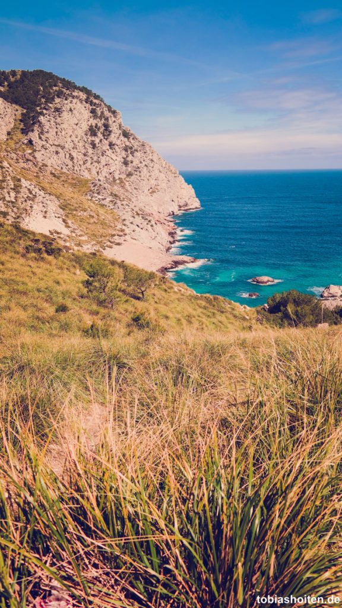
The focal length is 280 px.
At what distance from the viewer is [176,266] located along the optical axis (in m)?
58.7

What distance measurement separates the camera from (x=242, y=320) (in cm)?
2841

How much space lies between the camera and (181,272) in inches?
2210

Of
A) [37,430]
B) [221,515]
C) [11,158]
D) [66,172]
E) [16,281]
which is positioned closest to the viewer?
[221,515]

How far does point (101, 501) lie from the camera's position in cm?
185

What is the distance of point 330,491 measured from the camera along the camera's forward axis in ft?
6.51

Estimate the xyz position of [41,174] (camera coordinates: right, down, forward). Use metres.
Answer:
(-29.13, -29.13, 62.25)

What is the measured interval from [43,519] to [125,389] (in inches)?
104

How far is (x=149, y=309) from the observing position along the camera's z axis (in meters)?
23.2

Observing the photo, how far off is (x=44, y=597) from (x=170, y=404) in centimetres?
176

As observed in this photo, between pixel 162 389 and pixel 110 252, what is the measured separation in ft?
162

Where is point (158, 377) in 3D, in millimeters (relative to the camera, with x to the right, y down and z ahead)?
(-206, 1195, 4480)

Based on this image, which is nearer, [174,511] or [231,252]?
[174,511]

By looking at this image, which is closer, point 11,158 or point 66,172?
point 11,158

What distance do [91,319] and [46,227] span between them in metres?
34.6

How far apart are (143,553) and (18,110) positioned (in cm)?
9558

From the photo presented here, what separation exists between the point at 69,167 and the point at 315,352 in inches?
3252

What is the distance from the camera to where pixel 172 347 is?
619 cm

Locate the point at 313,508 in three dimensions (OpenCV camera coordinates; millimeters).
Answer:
(846, 1216, 1648)

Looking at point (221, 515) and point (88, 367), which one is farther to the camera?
point (88, 367)

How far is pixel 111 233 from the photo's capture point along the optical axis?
58281 mm

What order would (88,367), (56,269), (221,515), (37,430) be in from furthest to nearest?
(56,269)
(88,367)
(37,430)
(221,515)

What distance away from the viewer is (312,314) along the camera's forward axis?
2500 centimetres
